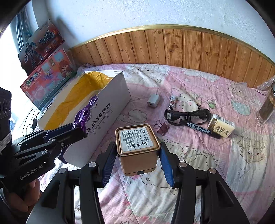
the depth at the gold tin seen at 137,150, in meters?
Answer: Roughly 0.106 m
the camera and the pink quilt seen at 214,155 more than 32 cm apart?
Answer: No
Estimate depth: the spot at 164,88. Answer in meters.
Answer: Roughly 0.394 m
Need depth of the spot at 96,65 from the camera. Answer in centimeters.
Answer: Roughly 71.9 cm
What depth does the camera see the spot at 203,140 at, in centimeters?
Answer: Roughly 24.4 cm
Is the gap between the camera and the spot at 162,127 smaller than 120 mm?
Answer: No
